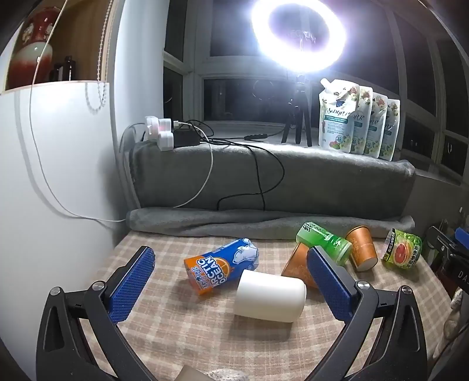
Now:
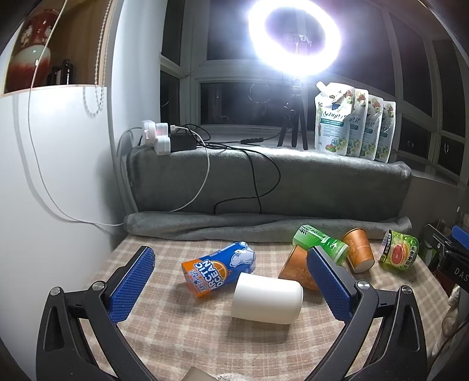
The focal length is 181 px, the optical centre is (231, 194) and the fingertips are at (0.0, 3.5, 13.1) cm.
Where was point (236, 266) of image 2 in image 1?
[239, 263]
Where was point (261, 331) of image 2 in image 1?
[263, 329]
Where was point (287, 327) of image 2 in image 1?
[290, 325]
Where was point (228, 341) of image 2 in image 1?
[230, 339]
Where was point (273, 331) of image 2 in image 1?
[276, 329]
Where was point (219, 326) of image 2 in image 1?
[222, 323]
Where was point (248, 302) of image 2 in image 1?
[250, 300]
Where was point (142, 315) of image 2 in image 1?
[144, 312]
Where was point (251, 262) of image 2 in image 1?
[254, 259]
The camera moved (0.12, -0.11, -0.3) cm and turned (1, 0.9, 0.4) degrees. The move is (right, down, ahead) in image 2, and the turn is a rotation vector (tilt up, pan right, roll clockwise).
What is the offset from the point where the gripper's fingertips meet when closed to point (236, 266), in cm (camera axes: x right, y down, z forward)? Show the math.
Same point in image 1: (239, 263)
Lens distortion: small
With the camera's turn undone = (239, 263) rotated by (-1, -0.9, -0.4) degrees = (237, 267)
Disparity in x = 237 - 236 = 1 px, too small to triangulate
Depth ≈ 27.9 cm
Right of the camera ≈ 1.0 cm
Down from the camera ≈ 11.8 cm
Offset = (right, down, depth) - fingertips = (1.0, 11.8, 27.9) - (0.0, 3.5, 13.1) = (1.0, 8.3, 14.8) cm
Between the fingers? no
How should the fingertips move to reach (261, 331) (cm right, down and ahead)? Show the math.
Same point in image 1: (263, 329)
Lens distortion: too large to triangulate
Depth ≈ 21.2 cm
Right of the camera ≈ 4.5 cm
Down from the camera ≈ 20.5 cm
Offset = (right, down, depth) - fingertips = (4.5, 20.5, 21.2) - (0.0, 3.5, 13.1) = (4.5, 17.0, 8.1) cm
Between the fingers? no
